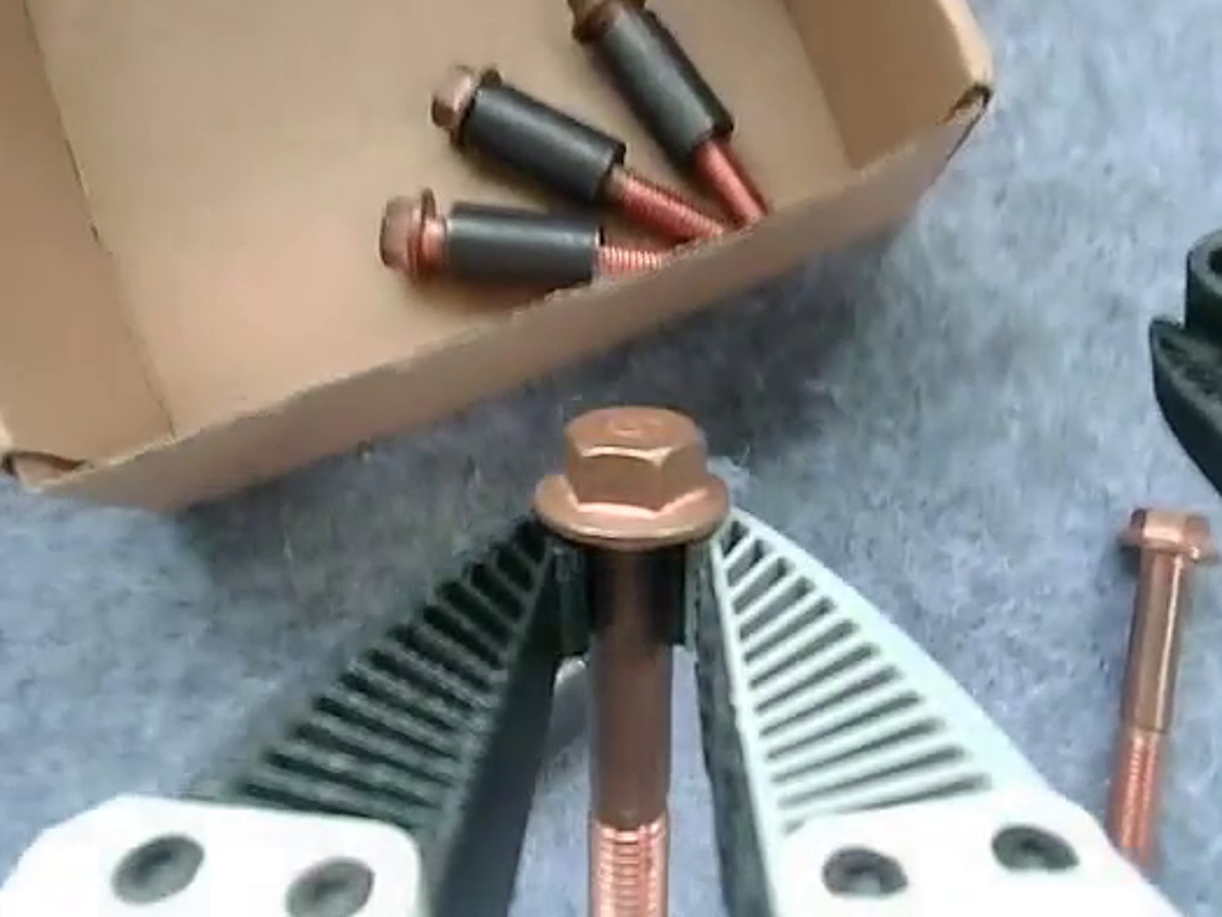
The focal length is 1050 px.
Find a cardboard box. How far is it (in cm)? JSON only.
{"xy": [52, 271], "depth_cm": 21.7}
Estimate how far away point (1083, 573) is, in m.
0.24
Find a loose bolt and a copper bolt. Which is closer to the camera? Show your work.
Loose bolt: at (1151, 669), depth: about 22.2 cm
Copper bolt: at (629, 550), depth: about 11.4 cm
Depths: 11.4 < 22.2
Answer: copper bolt
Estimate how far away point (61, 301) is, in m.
0.21
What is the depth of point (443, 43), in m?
0.27
